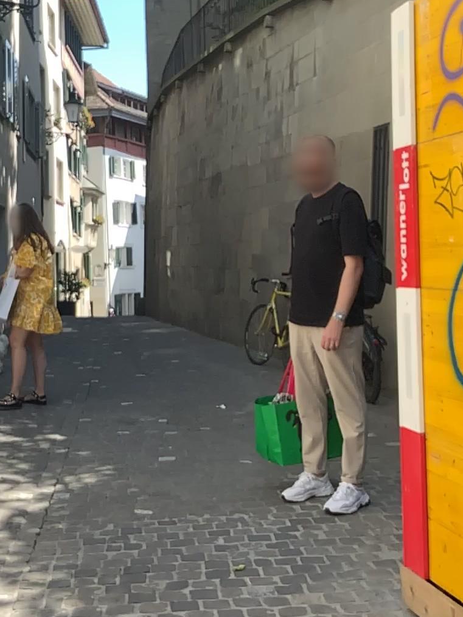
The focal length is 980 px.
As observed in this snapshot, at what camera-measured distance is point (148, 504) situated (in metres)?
5.03

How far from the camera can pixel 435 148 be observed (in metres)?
3.28

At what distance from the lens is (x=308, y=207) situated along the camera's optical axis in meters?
4.94

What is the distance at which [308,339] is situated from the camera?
5.03 m

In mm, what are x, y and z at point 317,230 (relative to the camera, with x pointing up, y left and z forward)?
(394, -430, 4914)

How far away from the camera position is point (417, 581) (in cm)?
351

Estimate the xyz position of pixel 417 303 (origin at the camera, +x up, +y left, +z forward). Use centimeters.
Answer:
(2, -65, 344)

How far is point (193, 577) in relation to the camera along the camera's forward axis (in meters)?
3.94

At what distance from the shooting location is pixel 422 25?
3318mm

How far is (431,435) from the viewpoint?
343 cm

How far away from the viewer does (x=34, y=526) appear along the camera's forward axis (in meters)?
4.67
